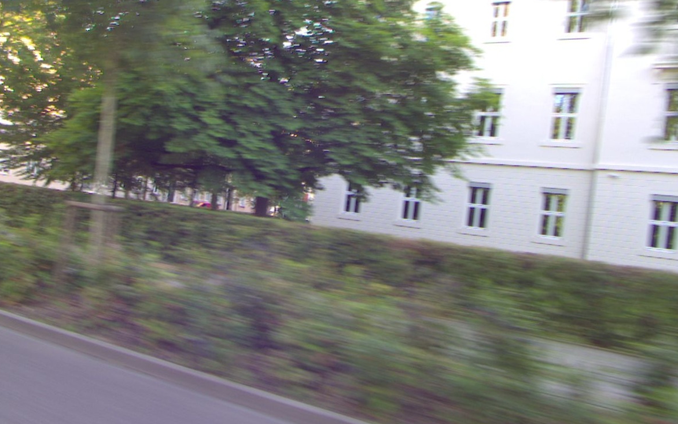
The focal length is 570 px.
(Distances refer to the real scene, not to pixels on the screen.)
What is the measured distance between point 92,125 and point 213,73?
8801mm

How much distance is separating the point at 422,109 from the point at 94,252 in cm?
1135

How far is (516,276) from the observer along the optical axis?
10.0 m

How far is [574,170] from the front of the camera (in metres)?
25.0

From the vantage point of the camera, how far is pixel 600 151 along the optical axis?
24.3m

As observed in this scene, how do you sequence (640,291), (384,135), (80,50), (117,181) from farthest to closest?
(117,181) > (384,135) > (640,291) > (80,50)

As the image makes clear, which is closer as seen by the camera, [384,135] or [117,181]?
[384,135]

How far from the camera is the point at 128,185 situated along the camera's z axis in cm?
2845

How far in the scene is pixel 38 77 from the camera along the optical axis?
19559mm

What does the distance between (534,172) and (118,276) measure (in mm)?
22198

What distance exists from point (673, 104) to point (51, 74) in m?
21.7

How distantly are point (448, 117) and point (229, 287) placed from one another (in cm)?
1285

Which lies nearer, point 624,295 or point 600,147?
point 624,295

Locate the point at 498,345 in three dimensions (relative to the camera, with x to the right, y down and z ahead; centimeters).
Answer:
(124, 102, 476)

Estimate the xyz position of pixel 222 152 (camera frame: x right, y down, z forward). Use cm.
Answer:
(-295, -145, 1410)

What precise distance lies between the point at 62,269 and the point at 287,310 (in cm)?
351

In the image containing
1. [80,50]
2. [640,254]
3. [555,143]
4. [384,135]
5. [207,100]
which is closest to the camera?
[80,50]

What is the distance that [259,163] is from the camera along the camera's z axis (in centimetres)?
1442

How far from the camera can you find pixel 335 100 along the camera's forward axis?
52.1 feet

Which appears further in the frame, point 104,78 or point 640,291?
point 640,291

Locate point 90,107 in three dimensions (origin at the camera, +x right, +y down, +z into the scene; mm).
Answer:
(-6808, -2751, 14901)

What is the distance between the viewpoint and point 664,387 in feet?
17.6

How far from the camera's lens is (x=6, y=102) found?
62.6ft
